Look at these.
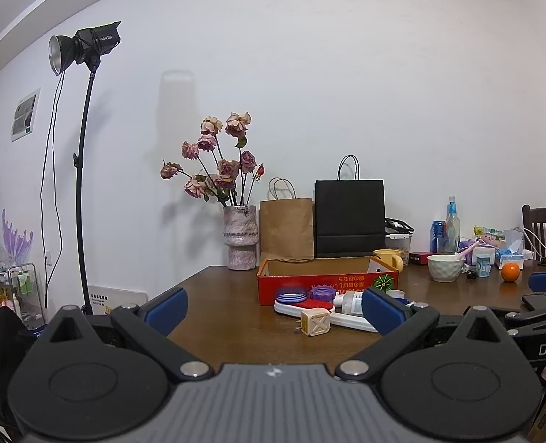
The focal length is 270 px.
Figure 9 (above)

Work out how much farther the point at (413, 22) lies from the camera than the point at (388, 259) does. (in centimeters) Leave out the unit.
17
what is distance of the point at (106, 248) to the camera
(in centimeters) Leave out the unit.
121
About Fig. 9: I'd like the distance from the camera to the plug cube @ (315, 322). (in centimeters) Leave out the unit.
44
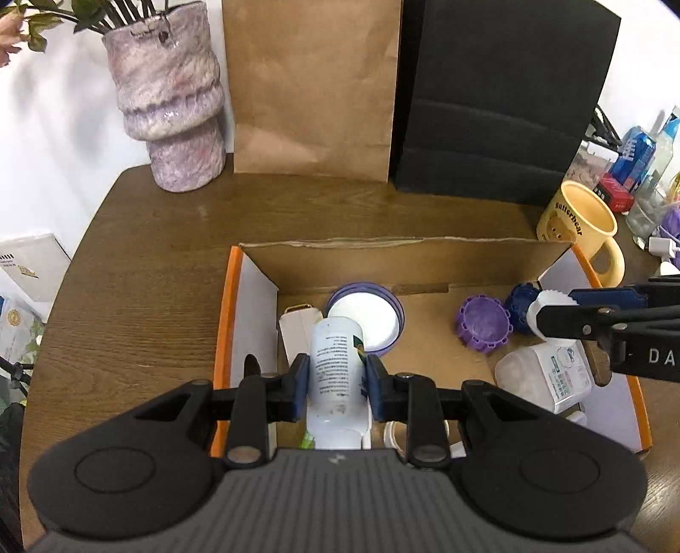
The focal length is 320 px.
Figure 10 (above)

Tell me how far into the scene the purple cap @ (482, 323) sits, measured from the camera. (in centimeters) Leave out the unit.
26
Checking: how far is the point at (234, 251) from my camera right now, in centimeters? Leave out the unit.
23
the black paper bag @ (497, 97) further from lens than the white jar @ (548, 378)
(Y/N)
Y.
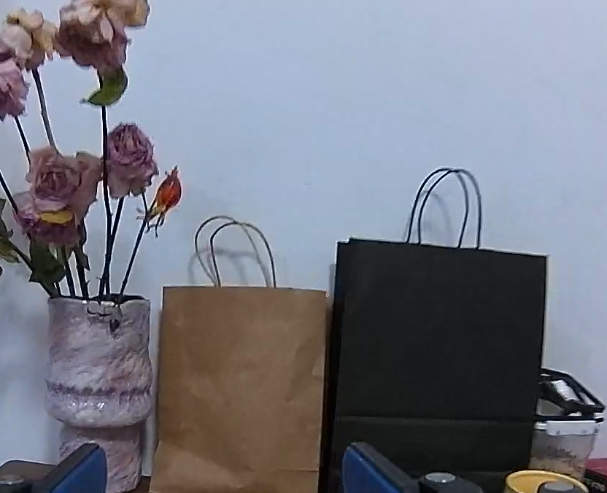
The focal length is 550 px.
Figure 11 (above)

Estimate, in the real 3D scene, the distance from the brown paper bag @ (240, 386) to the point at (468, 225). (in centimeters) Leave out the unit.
38
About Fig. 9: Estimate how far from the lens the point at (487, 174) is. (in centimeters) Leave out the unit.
97
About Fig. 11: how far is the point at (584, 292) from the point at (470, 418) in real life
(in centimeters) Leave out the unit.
30
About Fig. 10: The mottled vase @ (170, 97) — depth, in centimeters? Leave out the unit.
26
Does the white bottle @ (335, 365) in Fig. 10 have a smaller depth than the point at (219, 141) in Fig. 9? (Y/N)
Y.
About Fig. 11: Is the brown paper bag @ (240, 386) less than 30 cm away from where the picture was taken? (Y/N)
N.
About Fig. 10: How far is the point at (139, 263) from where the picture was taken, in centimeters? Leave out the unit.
31
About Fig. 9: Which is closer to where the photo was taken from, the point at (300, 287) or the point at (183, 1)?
point at (300, 287)
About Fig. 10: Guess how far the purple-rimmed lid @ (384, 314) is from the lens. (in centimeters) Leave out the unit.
28
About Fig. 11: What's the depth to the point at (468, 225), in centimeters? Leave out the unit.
73
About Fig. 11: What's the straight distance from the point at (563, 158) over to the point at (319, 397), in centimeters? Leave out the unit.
50
